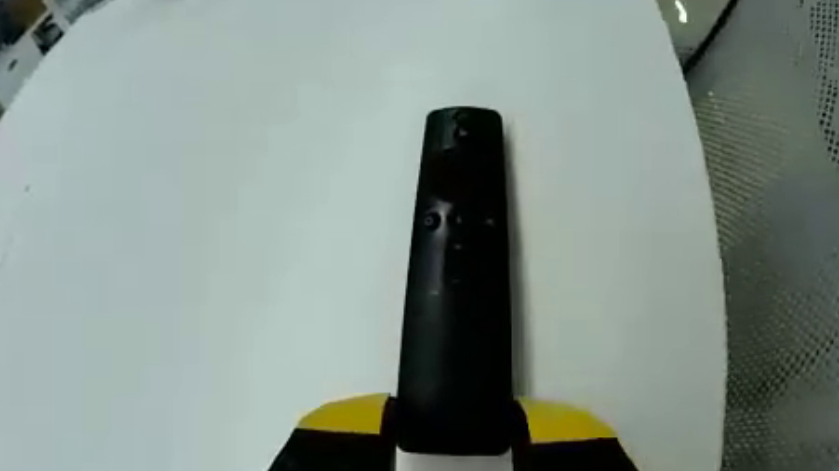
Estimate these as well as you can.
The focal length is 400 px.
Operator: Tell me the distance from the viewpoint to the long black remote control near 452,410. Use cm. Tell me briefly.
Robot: Estimated at 10.8 centimeters.
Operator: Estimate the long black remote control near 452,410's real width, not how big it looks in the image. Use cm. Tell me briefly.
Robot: Just about 3.4 centimeters.
